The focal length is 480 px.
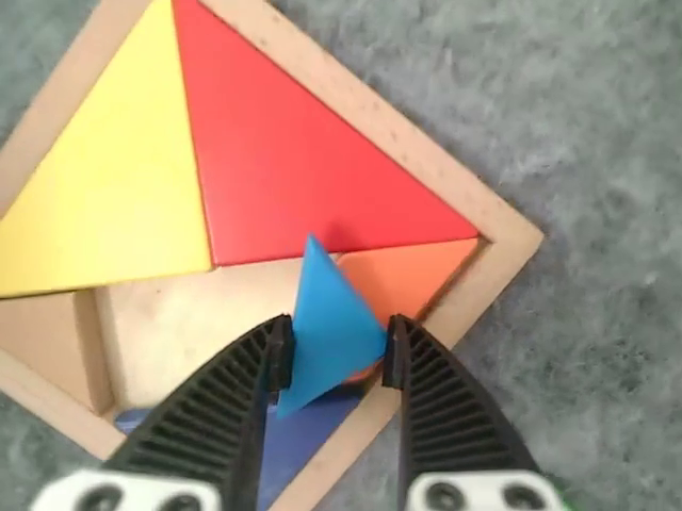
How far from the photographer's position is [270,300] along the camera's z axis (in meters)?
0.130

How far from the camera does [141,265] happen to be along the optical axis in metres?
0.122

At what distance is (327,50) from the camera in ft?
0.403

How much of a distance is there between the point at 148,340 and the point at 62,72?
7.0cm

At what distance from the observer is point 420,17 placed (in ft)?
0.399

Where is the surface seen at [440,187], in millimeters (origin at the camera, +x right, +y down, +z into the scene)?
(22, -17, 118)

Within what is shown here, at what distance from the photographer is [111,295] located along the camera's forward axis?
12.9 centimetres

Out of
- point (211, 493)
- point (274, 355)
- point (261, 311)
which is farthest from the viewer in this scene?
point (261, 311)

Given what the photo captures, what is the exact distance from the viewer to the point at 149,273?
0.122m

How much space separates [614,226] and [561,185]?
0.018m

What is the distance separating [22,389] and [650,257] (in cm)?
17.0

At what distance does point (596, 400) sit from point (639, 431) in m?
0.016

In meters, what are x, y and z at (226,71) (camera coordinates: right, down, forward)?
(-0.030, -0.044, 0.115)

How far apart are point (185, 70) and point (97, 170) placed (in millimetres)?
33

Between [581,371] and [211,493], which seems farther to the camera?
[581,371]

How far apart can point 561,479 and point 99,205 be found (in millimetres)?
146

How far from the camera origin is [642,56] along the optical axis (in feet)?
0.401

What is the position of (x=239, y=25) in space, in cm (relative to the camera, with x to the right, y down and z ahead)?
(-2.6, -5.4, 11.3)

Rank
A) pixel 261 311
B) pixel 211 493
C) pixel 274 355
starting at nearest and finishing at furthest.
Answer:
1. pixel 211 493
2. pixel 274 355
3. pixel 261 311

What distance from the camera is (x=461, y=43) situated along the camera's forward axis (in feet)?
0.401

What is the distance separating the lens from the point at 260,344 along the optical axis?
111mm

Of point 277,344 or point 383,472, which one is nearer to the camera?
point 277,344
